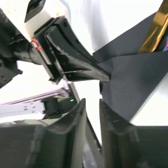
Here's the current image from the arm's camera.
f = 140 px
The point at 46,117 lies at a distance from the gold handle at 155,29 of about 0.508 m.
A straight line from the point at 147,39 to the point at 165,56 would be 0.030 m long.
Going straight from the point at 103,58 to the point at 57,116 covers 0.391 m.
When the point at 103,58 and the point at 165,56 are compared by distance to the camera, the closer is the point at 165,56.
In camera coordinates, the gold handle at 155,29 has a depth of 0.130 m.
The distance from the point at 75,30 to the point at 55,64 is 0.192 m.
